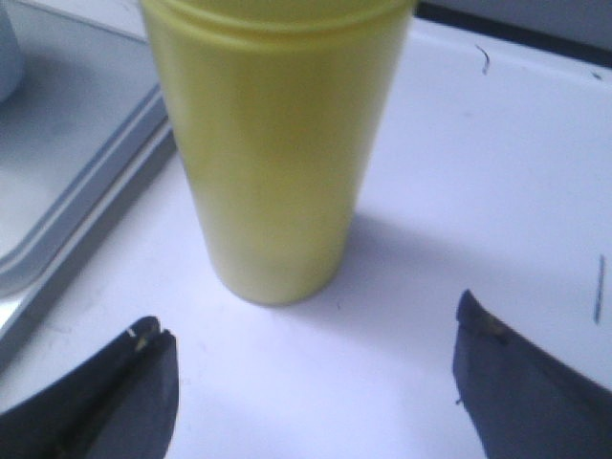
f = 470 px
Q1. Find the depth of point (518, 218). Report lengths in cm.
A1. 24.6 centimeters

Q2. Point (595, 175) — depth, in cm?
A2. 26.3 centimeters

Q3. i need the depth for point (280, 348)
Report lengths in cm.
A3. 20.4 centimeters

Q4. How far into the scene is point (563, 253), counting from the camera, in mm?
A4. 236 millimeters

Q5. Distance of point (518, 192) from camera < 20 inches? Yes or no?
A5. yes

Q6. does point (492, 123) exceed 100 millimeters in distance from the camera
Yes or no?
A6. yes

